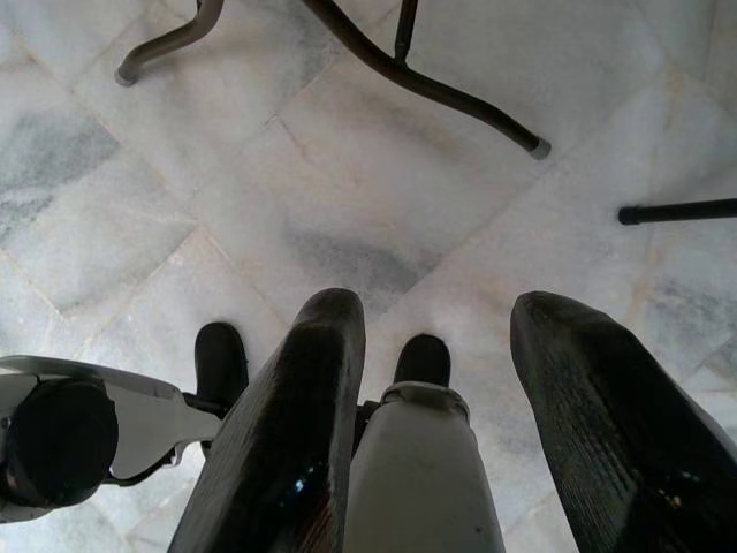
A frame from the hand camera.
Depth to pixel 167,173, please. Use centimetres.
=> 69.7 cm
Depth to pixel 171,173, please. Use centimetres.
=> 69.6 cm
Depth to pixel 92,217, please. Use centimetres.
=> 70.5 cm
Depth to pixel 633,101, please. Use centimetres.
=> 64.0 cm
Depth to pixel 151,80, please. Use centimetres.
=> 71.1 cm
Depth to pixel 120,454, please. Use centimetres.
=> 38.5 cm
